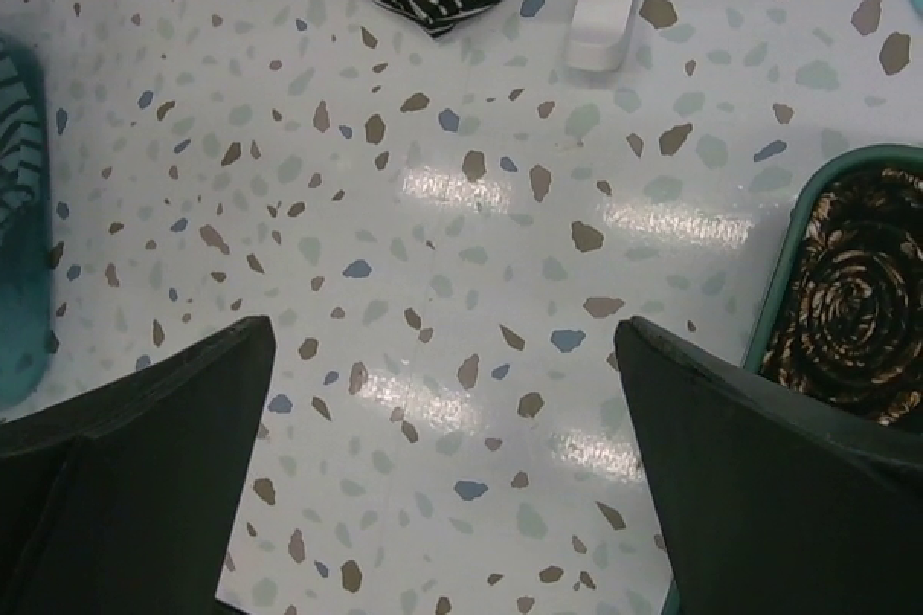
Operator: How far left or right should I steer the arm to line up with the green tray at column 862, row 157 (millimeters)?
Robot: 149 mm right, roughly.
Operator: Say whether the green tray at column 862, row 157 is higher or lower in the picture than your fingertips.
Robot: The green tray at column 862, row 157 is higher in the picture.
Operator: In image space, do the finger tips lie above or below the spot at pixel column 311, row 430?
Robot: In the shot, the finger tips are above the spot at pixel column 311, row 430.
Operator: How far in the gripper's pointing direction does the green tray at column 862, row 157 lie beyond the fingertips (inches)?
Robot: About 3.2 in.
